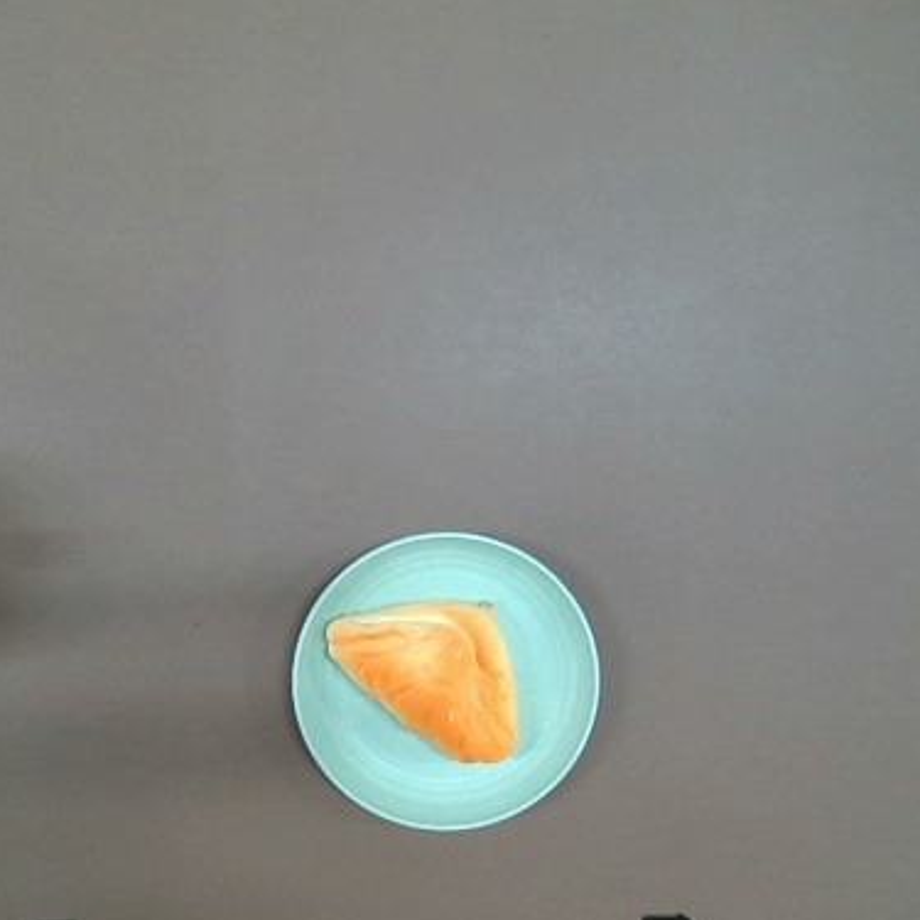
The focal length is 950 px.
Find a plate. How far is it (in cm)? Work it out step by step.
Location: (366, 754)
Endpoints: (293, 682), (597, 682)
Apparent size = 597 - 293 = 304 px
Real size: about 20.0 cm
Depth = focal length * real size / apparent size = 950 * 20.0 / 304 = 62.5 cm
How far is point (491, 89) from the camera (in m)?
0.583
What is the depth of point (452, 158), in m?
0.588
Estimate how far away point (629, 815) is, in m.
0.654
